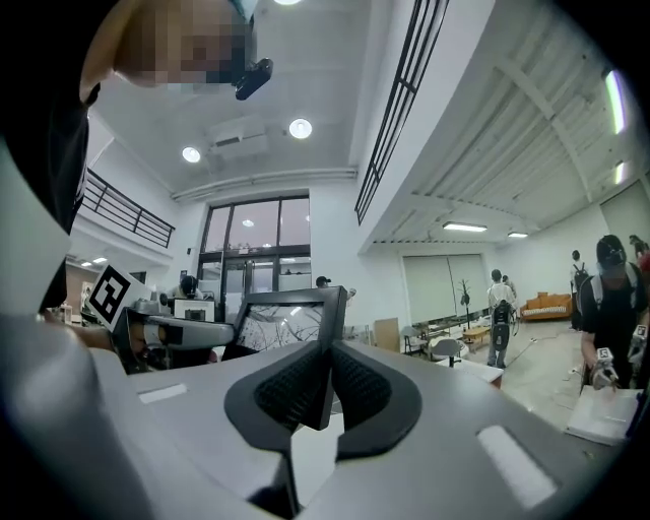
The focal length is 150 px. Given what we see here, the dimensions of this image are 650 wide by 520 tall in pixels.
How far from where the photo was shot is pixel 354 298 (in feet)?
11.738

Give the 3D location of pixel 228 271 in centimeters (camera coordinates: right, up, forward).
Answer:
(-278.1, -20.2, 404.8)

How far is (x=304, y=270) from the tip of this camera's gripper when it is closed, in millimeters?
4024

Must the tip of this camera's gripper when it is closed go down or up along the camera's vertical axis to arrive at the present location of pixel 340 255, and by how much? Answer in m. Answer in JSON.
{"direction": "up", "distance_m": 0.289}

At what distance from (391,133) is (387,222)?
1.383m

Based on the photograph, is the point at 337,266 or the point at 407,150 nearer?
the point at 407,150

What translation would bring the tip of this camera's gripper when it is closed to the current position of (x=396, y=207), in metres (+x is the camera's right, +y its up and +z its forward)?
(1.017, 0.839, 1.804)

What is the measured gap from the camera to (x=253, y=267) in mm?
4099

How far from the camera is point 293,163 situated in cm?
418.5

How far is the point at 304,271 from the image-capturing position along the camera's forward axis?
409.3cm

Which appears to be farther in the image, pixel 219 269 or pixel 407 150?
pixel 219 269

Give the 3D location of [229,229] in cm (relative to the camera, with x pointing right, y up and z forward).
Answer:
(-303.5, 115.5, 441.1)

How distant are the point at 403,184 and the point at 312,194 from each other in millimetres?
3316

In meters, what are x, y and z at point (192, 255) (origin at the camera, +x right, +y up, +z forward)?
(-3.982, 0.286, 3.821)

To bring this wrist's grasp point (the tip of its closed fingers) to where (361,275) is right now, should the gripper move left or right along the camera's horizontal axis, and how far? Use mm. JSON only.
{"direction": "right", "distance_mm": 948}

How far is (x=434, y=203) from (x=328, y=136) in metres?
3.324

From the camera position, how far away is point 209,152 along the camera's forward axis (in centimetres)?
333.1

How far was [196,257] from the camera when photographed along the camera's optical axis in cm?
396.7

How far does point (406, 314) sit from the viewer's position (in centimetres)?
347.5

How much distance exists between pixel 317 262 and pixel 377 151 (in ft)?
8.995

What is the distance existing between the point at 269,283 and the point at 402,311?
11.674 feet

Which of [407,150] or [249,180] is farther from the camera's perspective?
[249,180]

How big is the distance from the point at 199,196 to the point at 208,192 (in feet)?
1.238

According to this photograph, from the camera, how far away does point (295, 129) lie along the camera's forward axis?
290.1cm

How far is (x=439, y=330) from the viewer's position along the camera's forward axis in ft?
10.597
